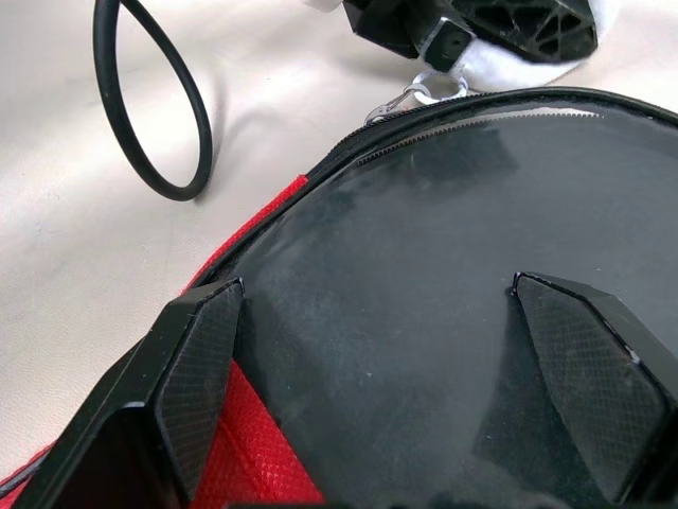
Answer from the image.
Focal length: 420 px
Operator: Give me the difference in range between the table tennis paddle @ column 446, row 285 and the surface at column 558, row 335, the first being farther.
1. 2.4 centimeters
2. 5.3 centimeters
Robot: 1. 2.4 centimeters
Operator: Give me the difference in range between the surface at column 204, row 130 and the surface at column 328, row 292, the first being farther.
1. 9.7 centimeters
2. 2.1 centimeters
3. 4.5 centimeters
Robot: 3. 4.5 centimeters
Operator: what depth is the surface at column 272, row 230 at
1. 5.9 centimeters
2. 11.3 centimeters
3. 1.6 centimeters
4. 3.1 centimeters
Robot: 2. 11.3 centimeters
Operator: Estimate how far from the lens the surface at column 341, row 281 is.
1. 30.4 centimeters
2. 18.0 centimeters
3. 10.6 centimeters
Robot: 3. 10.6 centimeters
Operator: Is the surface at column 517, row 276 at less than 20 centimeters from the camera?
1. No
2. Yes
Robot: 2. Yes
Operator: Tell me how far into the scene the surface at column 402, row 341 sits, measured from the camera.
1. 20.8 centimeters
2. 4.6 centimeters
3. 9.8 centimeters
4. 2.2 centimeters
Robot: 3. 9.8 centimeters
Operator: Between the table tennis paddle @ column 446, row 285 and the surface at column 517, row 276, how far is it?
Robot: 1.7 centimeters
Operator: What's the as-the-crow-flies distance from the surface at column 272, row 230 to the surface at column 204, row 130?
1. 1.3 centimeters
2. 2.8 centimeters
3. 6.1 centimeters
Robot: 3. 6.1 centimeters
